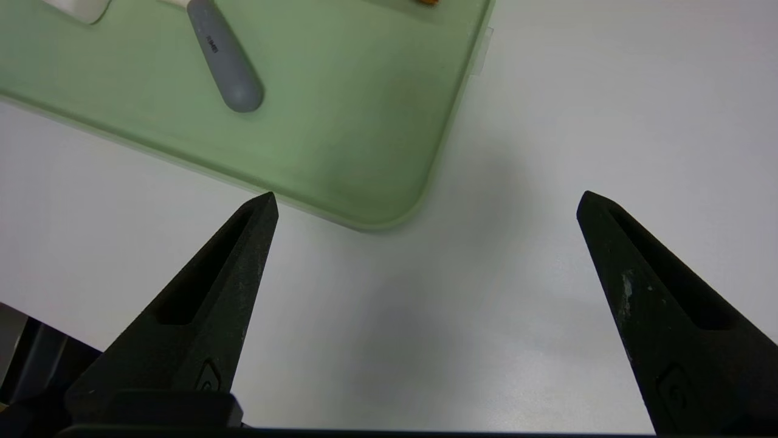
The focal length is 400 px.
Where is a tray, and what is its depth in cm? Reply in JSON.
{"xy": [341, 121], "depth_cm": 24.9}
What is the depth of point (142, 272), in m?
0.269
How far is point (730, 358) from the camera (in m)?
0.065
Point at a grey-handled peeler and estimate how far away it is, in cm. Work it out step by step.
Position in the image: (223, 57)
Opposite edges: (207, 63), (241, 45)
Size in the image = sqrt((241 - 207)^2 + (63 - 45)^2) = 38 px
Actual size: about 2.4 cm
Distance from the camera = focal length * actual size / size in the image = 400 * 2.4 / 38 = 25.3 cm
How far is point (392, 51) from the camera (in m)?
0.246
